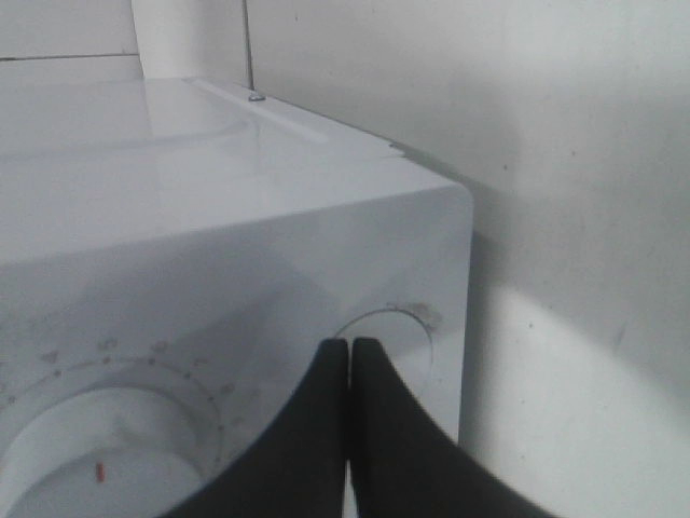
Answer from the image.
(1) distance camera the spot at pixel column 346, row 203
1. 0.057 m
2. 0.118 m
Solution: 2. 0.118 m
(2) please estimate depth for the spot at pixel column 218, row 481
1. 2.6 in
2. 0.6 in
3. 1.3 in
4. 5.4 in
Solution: 1. 2.6 in
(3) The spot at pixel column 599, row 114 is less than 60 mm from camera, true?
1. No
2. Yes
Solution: 1. No
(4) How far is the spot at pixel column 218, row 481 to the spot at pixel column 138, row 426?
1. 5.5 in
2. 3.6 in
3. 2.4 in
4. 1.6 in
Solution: 4. 1.6 in
